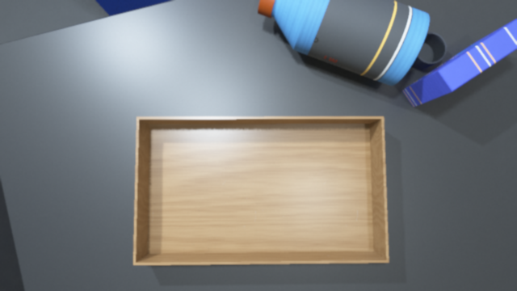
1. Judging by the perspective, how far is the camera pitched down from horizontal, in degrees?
85
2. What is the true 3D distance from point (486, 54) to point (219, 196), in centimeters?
27
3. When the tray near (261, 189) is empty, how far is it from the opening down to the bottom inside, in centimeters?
3
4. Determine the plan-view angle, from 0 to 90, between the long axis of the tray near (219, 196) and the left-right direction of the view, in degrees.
0
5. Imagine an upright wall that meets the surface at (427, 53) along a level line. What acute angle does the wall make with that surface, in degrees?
90
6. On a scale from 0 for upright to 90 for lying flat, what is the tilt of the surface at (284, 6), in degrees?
44
